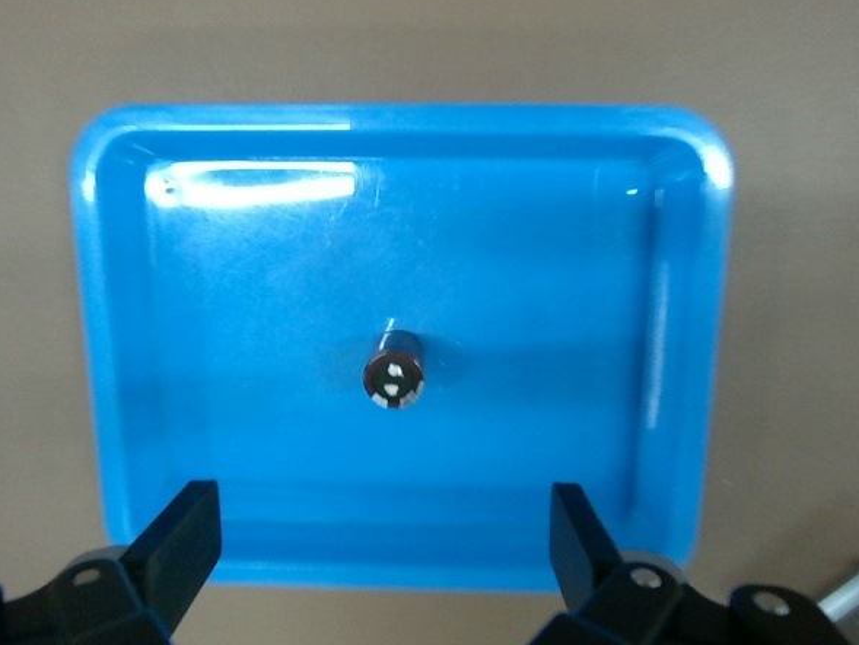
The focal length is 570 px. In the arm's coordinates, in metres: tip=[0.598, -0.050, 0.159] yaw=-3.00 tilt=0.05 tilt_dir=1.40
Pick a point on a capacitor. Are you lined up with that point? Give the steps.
Capacitor: pixel (394, 377)
Spot straight below the gripper: (403, 391)
Gap right in the picture ≈ -0.004 m
Gap up in the picture ≈ 0.007 m
Picture right, in the arm's axes = (cos(yaw), sin(yaw)) = (cos(-3.00), sin(-3.00)) = (-0.990, -0.141)
Picture up, in the arm's axes = (-sin(yaw), cos(yaw)) = (0.141, -0.990)
Move = gap right · picture right + gap up · picture up = -0.004 · (-0.990, -0.141) + 0.007 · (0.141, -0.990) = (0.005, -0.006) m
Goal = tip + move = (0.598, -0.050) + (0.005, -0.006) = (0.603, -0.056) m
Length of the move = √(0.005² + (-0.006)²) = 0.008 m
Lined up (within 0.02 m)? 0.008 < 0.02, so yes
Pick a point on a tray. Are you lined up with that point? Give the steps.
Tray: pixel (111, 381)
Spot straight below the gripper: (403, 391)
Gap right in the picture ≈ -0.159 m
Gap up in the picture ≈ 0.002 m
Picture right, in the arm's axes = (cos(yaw), sin(yaw)) = (cos(-3.00), sin(-3.00)) = (-0.990, -0.141)
Picture up, in the arm's axes = (-sin(yaw), cos(yaw)) = (0.141, -0.990)
Move = gap right · picture right + gap up · picture up = -0.159 · (-0.990, -0.141) + 0.002 · (0.141, -0.990) = (0.158, 0.020) m
Goal = tip + move = (0.598, -0.050) + (0.158, 0.020) = (0.756, -0.030) m
Length of the move = √(0.158² + 0.020²) = 0.159 m
Lined up (within 0.02 m)? 0.159 ≥ 0.02, so no
